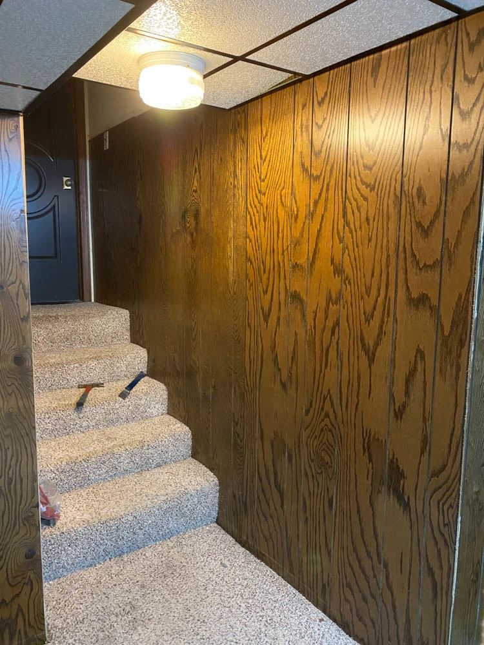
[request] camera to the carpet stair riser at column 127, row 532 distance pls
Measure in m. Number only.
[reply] 3.05
